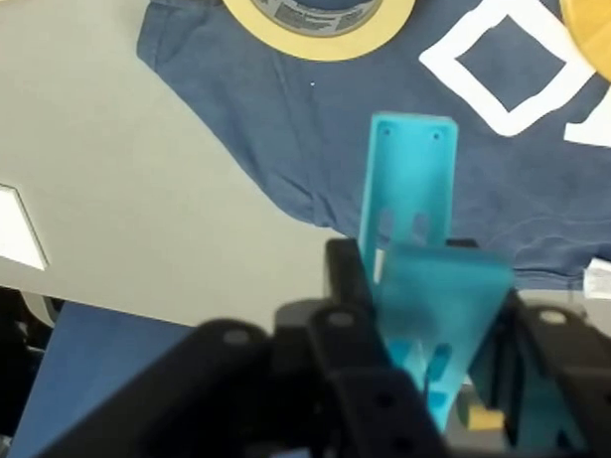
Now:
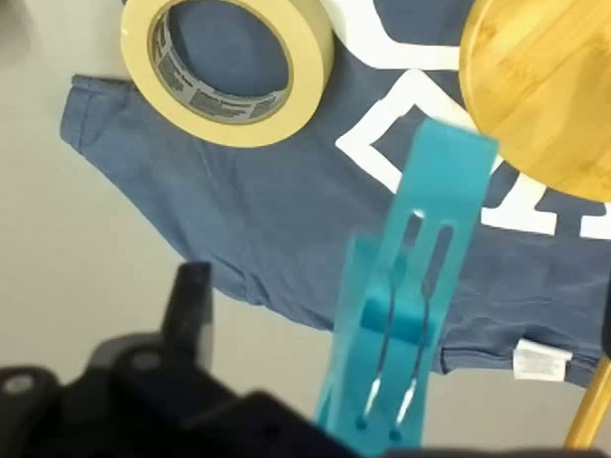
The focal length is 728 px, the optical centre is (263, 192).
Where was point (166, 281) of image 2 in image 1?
[230, 204]
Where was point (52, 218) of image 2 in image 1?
[118, 140]
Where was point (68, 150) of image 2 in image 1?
[142, 68]
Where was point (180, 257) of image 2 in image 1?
[249, 180]
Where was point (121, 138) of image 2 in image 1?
[197, 55]
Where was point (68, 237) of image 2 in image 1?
[133, 160]
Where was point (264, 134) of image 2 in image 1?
[349, 47]
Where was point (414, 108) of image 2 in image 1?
[507, 19]
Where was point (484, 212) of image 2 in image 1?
[568, 131]
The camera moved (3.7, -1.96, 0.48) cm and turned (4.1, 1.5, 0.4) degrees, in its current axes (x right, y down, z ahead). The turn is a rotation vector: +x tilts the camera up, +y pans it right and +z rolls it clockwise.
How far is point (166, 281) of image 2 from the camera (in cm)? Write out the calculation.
In image 1: (230, 204)
Lens distortion: small
Without the rotation = (230, 204) rotated by (-4.1, -1.5, -0.4) degrees = (211, 257)
Parallax in x = 211 − 166 = 45 px
Pixels from centre = 211 − 263 = -52 px
Depth = (focal length × move right − pixels from centre × move ahead) ÷ parallax = (728 × 3.7 − (-52) × 0.48) ÷ 45 = (2693.6 − (-24.96)) ÷ 45 = 2718.56 ÷ 45 = 60.4 cm
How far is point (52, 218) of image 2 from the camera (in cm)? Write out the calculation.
In image 1: (118, 140)
Lens distortion: small
Without the rotation = (118, 140) rotated by (-4.1, -1.5, -0.4) degrees = (98, 193)
Parallax in x = 98 − 52 = 46 px
Pixels from centre = 98 − 263 = -165 px
Depth = (focal length × move right − pixels from centre × move ahead) ÷ parallax = (728 × 3.7 − (-165) × 0.48) ÷ 46 = (2693.6 − (-79.2)) ÷ 46 = 2772.8 ÷ 46 = 60.3 cm
